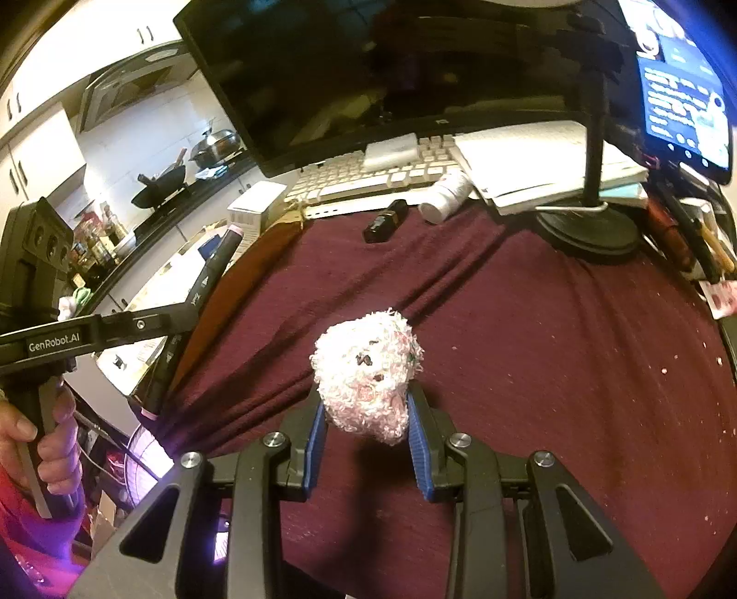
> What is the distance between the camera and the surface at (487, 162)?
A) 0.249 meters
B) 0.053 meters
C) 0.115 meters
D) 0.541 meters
A) 0.249 meters
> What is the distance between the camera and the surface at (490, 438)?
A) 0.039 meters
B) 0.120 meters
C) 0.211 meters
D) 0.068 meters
B) 0.120 meters
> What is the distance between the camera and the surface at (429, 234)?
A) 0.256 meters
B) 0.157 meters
A) 0.256 meters
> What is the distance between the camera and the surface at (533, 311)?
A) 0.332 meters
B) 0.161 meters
B) 0.161 meters
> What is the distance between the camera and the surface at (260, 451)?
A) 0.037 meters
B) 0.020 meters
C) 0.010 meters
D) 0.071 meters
D) 0.071 meters
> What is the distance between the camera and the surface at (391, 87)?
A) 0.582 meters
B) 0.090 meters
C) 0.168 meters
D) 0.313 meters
D) 0.313 meters
